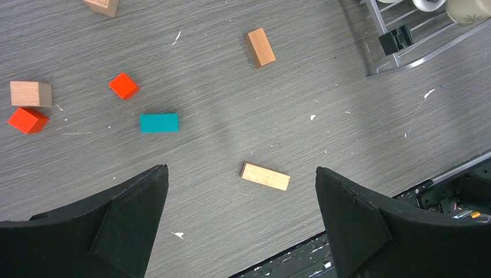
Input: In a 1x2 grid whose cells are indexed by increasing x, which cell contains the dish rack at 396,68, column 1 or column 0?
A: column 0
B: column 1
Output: B
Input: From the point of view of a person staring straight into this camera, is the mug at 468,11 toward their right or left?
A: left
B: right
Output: A
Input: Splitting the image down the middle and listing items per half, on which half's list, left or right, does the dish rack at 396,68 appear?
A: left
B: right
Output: B
